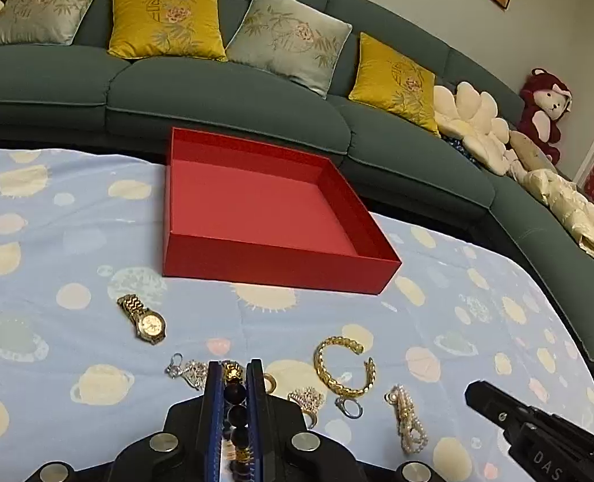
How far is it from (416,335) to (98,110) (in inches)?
35.78

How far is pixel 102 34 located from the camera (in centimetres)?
103.8

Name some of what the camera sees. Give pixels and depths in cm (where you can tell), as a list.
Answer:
- dark bead bracelet (238, 420)
- gold watch (145, 319): 24.4 cm
- empty red box (265, 268): 32.4 cm
- green sofa (179, 89): 87.1 cm
- gold cuff bangle (343, 371)

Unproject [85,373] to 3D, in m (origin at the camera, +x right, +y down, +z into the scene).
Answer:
(-0.143, 0.089, 0.200)

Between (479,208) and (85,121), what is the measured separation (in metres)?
1.376

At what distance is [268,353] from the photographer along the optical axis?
278 mm

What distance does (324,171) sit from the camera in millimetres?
550

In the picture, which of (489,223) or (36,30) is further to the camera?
(489,223)

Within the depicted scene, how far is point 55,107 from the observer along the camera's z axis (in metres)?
0.746

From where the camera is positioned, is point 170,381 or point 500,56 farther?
point 500,56

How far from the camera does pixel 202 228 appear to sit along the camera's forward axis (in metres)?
0.373

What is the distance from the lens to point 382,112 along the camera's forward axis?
1305 millimetres

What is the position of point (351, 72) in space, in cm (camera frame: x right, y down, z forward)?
(25.2, -72.4, 140.5)

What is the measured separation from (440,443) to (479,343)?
7.15 inches

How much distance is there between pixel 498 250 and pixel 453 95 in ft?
2.815

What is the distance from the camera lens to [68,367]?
0.644 feet

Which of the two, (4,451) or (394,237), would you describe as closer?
(4,451)

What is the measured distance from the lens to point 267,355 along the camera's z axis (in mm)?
275
